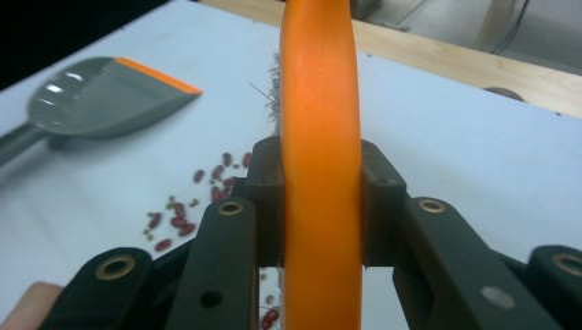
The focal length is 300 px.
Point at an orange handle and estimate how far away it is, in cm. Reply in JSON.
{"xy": [320, 110], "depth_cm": 6.8}
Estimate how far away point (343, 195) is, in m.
0.07
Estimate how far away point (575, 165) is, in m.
0.25
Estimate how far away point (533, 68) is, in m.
0.35
